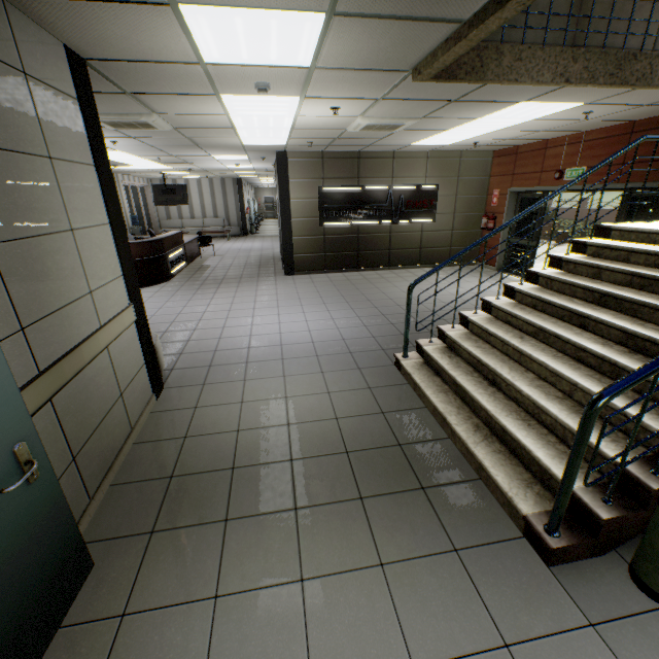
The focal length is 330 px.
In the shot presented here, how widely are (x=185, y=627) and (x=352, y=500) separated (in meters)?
1.23

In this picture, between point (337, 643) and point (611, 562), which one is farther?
point (611, 562)

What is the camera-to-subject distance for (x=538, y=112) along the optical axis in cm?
509

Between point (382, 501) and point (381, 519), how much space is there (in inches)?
5.8

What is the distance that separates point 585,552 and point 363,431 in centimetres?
177

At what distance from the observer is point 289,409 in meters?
3.61

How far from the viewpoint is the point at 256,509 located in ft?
8.05

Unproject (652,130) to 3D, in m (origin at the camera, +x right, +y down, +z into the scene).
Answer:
(5.49, -3.39, 5.60)

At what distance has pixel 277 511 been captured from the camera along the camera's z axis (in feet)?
7.99

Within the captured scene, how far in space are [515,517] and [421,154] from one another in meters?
9.39

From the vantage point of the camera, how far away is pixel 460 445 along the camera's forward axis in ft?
9.66

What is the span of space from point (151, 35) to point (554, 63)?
3.79 m

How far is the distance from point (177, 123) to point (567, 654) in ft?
23.2

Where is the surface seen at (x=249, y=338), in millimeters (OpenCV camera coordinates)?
(-1325, 145, 5473)

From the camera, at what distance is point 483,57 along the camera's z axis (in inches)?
128

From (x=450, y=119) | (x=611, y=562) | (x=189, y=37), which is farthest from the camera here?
(x=450, y=119)

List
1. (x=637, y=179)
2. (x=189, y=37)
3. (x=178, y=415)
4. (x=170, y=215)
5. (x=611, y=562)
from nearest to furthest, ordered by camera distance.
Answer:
(x=611, y=562), (x=189, y=37), (x=178, y=415), (x=637, y=179), (x=170, y=215)

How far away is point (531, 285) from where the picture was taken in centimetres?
417

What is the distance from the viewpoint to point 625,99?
445 centimetres

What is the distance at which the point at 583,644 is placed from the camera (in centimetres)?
168

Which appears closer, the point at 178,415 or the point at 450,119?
the point at 178,415

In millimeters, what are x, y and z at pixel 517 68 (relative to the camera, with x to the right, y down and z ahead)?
(1907, -2649, 3344)

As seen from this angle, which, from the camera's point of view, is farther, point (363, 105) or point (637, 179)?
point (637, 179)
